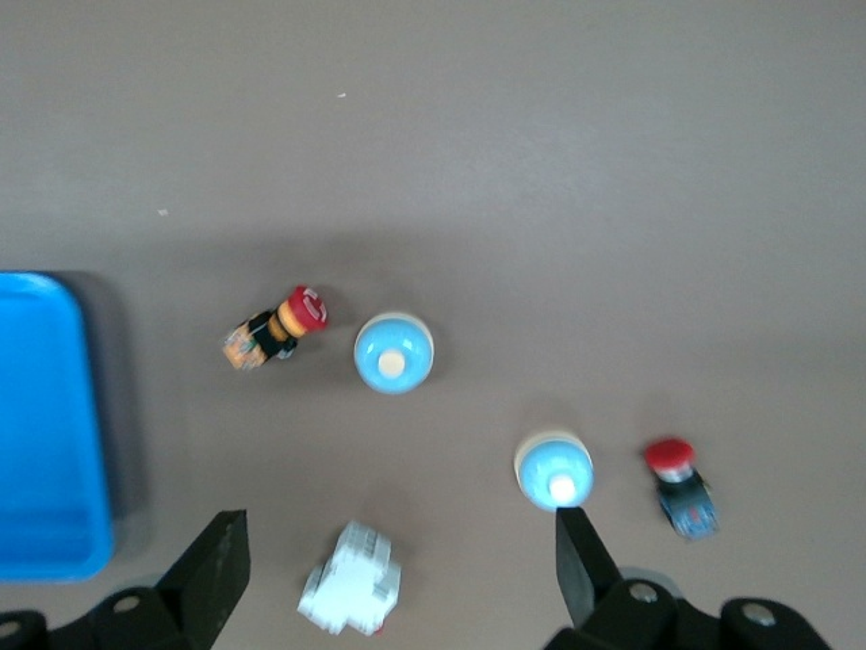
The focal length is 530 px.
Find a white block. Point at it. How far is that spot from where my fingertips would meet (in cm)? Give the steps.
Where the fingertips would meet: pixel (401, 517), depth: about 16.4 cm
White block: pixel (351, 580), depth: about 43.6 cm
Forward = object depth - fingertip depth = 43.6 - 16.4 = 27.2 cm
Right of the fingertips: about -6.0 cm
Down from the fingertips: about 15.2 cm
Total distance = sqrt(forward^2 + right^2 + down^2) = sqrt(27.2^2 + (-6.0)^2 + 15.2^2) = 31.7 cm
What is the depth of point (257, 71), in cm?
38.5
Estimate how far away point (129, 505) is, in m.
0.462
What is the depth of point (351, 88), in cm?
38.7
